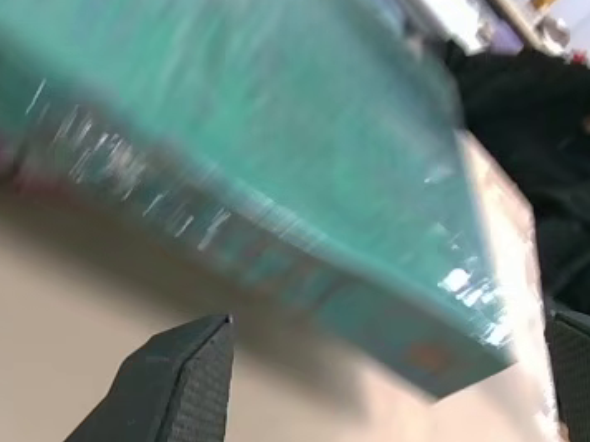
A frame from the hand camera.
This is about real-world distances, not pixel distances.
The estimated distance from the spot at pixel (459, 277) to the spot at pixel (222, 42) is 0.097 m.
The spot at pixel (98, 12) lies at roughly 0.153 m from the camera.
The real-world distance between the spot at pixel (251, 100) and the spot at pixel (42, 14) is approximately 0.058 m.
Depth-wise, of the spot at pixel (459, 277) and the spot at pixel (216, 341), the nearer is the spot at pixel (216, 341).
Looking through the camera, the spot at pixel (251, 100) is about 0.179 m away.
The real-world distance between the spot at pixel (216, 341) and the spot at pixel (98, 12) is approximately 0.093 m.
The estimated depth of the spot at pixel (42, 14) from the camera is 0.138 m.
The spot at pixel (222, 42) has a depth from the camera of 0.187 m.
